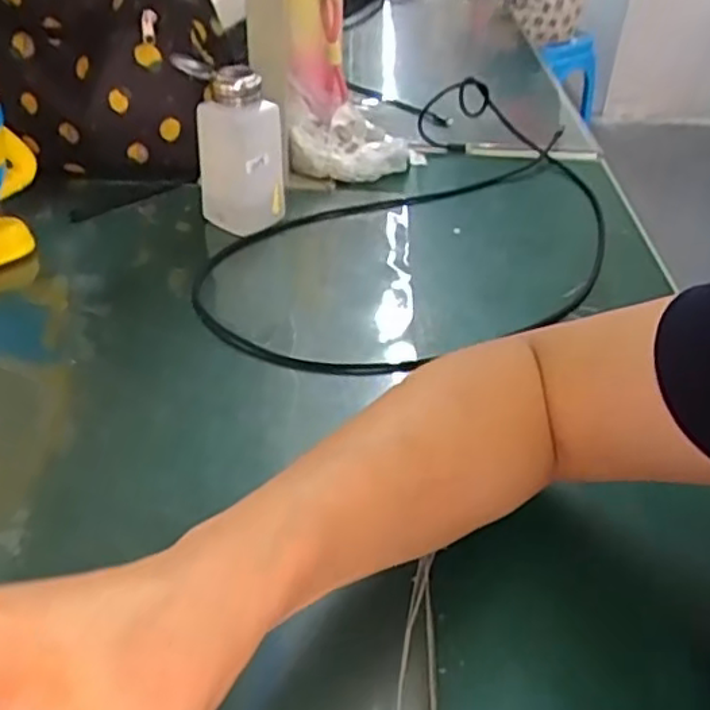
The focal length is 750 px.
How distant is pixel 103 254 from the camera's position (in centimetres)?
68.5

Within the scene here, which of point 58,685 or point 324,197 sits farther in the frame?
point 324,197

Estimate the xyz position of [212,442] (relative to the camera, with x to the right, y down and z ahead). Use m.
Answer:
(-0.083, 0.051, 0.439)

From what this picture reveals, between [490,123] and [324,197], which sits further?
[490,123]

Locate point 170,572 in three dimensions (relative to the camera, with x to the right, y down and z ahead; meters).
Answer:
(-0.056, 0.066, 0.227)

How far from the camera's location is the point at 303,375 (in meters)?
0.494

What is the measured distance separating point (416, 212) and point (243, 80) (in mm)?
192

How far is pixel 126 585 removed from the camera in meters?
0.221

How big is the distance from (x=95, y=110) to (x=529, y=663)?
22.32 inches

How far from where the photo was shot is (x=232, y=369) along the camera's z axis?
489 mm

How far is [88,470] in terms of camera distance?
1.349 feet

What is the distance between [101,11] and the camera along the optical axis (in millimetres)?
640

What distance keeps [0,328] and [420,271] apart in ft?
1.106

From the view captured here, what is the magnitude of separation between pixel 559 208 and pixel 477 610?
450 millimetres

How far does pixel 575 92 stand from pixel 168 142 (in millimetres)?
2144

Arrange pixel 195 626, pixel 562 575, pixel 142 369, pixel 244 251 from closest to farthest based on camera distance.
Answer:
pixel 195 626 → pixel 562 575 → pixel 142 369 → pixel 244 251

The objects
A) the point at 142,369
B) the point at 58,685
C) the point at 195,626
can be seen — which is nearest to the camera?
the point at 58,685

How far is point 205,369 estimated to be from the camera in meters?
0.487

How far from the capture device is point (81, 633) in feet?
0.655

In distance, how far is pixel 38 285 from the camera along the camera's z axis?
59.5cm

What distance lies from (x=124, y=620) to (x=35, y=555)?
0.643 ft

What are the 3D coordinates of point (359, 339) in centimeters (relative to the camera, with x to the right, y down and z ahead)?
(0.3, -1.1, 52.2)

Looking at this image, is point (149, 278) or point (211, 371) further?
point (149, 278)
